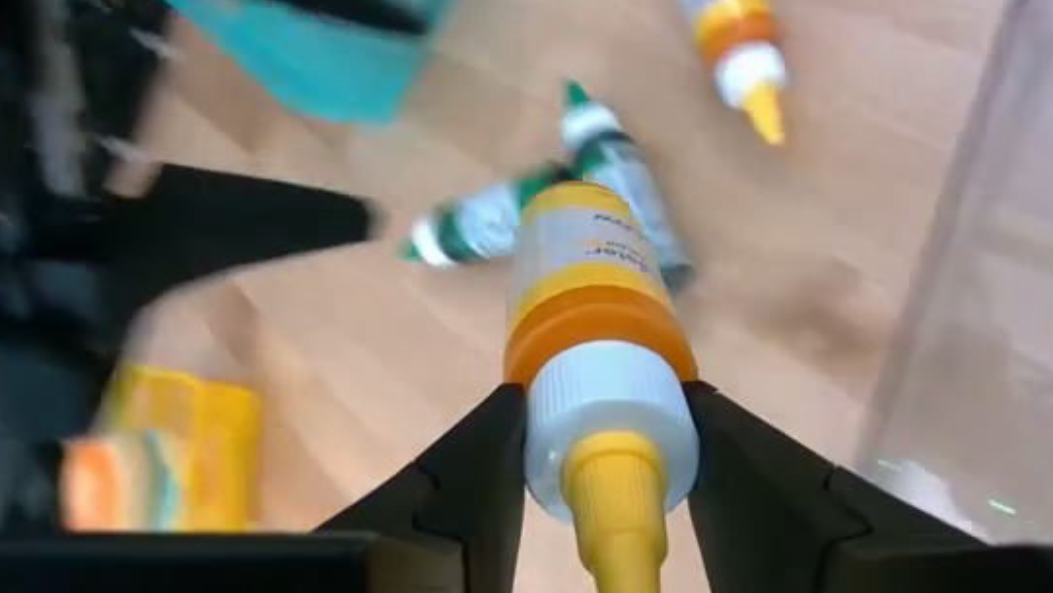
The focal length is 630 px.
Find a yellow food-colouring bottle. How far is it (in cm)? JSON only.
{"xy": [723, 0], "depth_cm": 27.0}
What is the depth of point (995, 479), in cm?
23.3
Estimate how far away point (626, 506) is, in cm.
8.2
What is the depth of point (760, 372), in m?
0.282
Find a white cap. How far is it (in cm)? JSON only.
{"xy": [754, 65], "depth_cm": 26.6}
